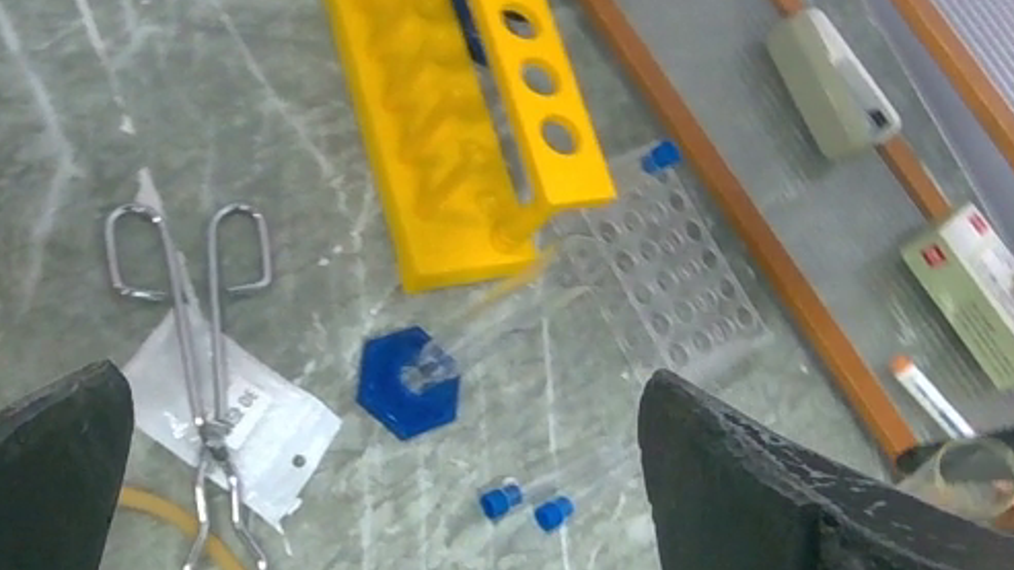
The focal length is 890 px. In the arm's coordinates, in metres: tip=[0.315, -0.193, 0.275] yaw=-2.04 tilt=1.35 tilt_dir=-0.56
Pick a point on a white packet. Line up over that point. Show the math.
White packet: pixel (266, 435)
Going straight down, the gripper lands at: (167, 568)
Gap right in the picture ≈ 0.036 m
Gap up in the picture ≈ 0.060 m
Picture right, in the arm's axes = (cos(yaw), sin(yaw)) = (cos(-2.04), sin(-2.04)) = (-0.452, -0.892)
Picture up, in the arm's axes = (-sin(yaw), cos(yaw)) = (0.892, -0.452)
Move = gap right × picture right + gap up × picture up = 0.036 × (-0.452, -0.892) + 0.060 × (0.892, -0.452) = (0.037, -0.059) m
Target = tip + move = (0.315, -0.193) + (0.037, -0.059) = (0.352, -0.252) m
Length of the move = √(0.037² + (-0.059)²) = 0.070 m
Already lined up (within 0.02 m)? 0.070 ≥ 0.02, so no
